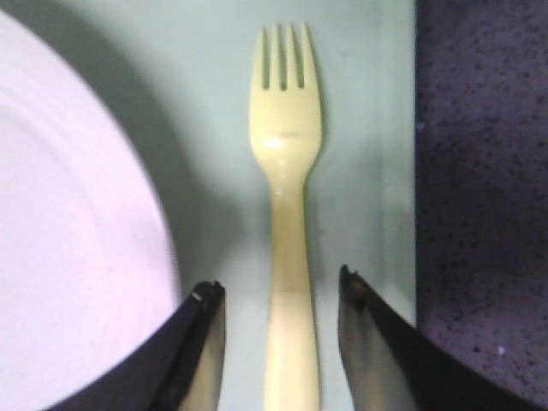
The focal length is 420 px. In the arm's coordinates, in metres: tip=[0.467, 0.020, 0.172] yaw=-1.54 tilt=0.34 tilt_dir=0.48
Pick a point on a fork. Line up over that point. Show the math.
Fork: pixel (284, 104)
Going straight down, the gripper lands at: (296, 277)
Gap right in the image ≈ -0.002 m
Gap up in the image ≈ 0.062 m
Image right, in the arm's axes = (cos(yaw), sin(yaw)) = (cos(-1.54), sin(-1.54)) = (0.031, -1.000)
Image up, in the arm's axes = (-sin(yaw), cos(yaw)) = (1.000, 0.031)
Move = gap right × image right + gap up × image up = -0.002 × (0.031, -1.000) + 0.062 × (1.000, 0.031) = (0.062, 0.004) m
New position = tip + move = (0.467, 0.020) + (0.062, 0.004) = (0.529, 0.024) m
Length of the move = √(0.062² + 0.004²) = 0.062 m
Lined up before moving (within 0.02 m)? 0.062 ≥ 0.02, so no
